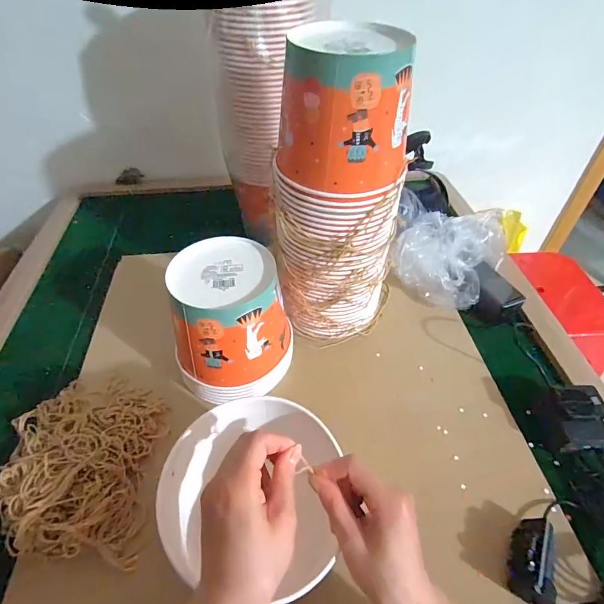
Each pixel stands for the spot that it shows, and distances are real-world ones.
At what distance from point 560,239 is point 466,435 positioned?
1191mm

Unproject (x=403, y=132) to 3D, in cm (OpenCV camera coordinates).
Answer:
(11.0, -18.5, 41.8)

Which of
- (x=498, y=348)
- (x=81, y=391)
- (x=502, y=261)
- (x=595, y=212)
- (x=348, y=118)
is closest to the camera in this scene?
(x=348, y=118)

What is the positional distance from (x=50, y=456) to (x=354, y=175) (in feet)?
1.512

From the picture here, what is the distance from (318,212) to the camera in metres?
0.457

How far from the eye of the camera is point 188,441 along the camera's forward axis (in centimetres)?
35.9

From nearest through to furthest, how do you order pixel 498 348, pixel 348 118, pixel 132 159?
pixel 348 118 < pixel 498 348 < pixel 132 159

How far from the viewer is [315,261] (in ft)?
1.642

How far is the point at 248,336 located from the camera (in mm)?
451

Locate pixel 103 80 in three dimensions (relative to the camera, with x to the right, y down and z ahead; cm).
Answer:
(-41.7, -46.6, 80.9)

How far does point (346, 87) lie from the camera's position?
1.186 feet

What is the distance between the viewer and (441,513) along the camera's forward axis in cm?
43.2

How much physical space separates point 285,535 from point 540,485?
0.368 metres

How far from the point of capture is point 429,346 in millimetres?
601

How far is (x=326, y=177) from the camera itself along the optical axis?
422 mm

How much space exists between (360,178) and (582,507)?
1.485 feet

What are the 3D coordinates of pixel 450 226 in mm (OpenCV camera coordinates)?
(265, -136, 686)

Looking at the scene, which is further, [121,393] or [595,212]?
[595,212]

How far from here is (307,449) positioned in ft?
1.425

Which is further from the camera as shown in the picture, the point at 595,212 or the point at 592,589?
the point at 595,212

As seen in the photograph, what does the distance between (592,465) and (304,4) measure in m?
0.710

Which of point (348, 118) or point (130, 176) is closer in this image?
point (348, 118)

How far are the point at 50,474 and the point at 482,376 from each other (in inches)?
22.01
